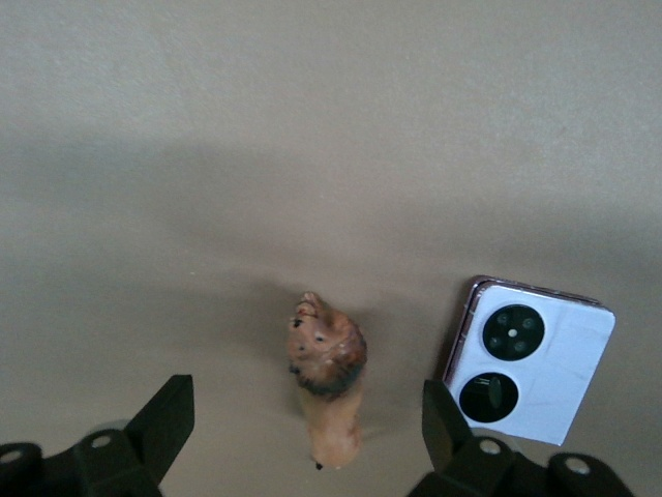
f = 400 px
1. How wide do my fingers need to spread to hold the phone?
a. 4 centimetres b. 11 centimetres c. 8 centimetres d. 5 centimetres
c.
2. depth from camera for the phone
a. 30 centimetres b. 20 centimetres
b.
